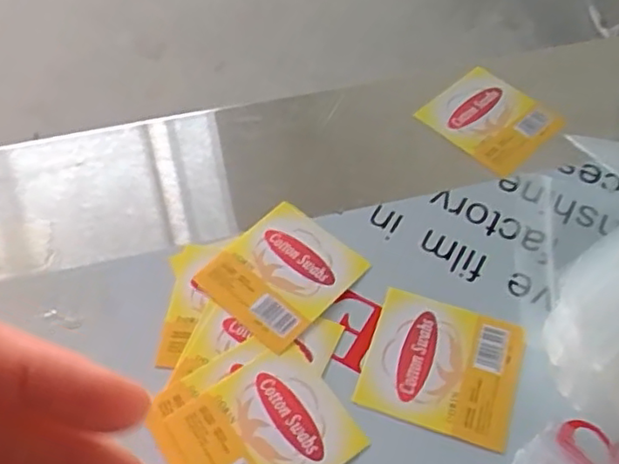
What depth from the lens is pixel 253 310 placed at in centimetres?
19.8

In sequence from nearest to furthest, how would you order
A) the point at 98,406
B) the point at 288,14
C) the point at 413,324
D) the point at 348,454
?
the point at 98,406 → the point at 348,454 → the point at 413,324 → the point at 288,14

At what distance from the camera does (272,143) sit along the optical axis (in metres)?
0.248

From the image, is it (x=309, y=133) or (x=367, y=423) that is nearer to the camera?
(x=367, y=423)

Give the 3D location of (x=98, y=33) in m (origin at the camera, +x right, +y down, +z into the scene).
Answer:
(-0.330, -0.310, 1.006)

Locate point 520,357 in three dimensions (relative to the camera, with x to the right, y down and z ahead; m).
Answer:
(0.061, 0.036, 0.187)

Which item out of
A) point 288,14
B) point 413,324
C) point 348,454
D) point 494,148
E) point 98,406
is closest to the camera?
point 98,406

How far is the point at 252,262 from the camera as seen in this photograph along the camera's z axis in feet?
0.684

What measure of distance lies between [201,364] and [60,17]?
3.318 feet

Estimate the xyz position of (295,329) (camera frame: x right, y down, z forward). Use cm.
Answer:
(-0.4, 2.9, 19.5)

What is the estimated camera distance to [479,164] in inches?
9.11

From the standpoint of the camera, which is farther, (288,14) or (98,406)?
(288,14)

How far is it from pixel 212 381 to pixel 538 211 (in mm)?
122

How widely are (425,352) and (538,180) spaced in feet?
0.252

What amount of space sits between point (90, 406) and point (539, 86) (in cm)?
20.1

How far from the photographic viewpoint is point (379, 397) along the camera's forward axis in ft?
0.599

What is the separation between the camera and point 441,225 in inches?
8.49

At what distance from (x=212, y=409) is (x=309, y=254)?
5.8 cm

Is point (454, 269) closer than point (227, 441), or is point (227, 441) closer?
point (227, 441)

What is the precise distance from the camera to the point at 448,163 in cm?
23.5

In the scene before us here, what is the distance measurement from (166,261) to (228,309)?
28mm

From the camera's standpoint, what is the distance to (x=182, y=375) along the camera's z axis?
0.617 ft

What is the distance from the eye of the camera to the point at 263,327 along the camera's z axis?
0.195 metres
